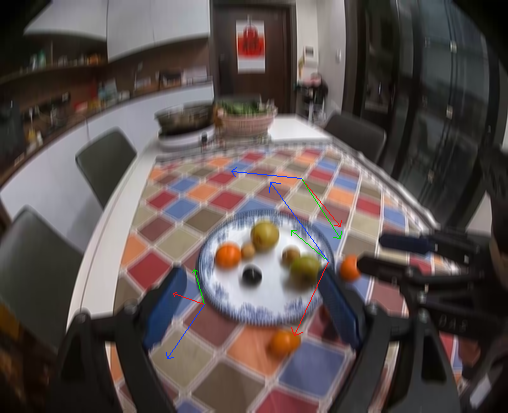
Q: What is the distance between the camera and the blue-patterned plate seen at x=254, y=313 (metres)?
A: approx. 0.24 m
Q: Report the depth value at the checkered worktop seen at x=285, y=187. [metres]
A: approx. 0.48 m
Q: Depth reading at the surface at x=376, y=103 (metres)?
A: approx. 1.95 m
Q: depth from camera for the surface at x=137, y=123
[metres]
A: approx. 1.52 m
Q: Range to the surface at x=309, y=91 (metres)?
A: approx. 1.72 m
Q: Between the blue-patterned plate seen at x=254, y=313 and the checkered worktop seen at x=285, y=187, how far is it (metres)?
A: approx. 0.32 m
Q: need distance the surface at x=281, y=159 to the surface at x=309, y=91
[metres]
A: approx. 1.68 m
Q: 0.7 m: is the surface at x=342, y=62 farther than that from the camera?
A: yes
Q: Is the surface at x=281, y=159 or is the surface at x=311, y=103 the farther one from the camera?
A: the surface at x=311, y=103
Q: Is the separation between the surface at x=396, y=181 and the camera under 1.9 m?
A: yes
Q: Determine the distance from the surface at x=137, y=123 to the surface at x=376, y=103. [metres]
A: approx. 2.93 m
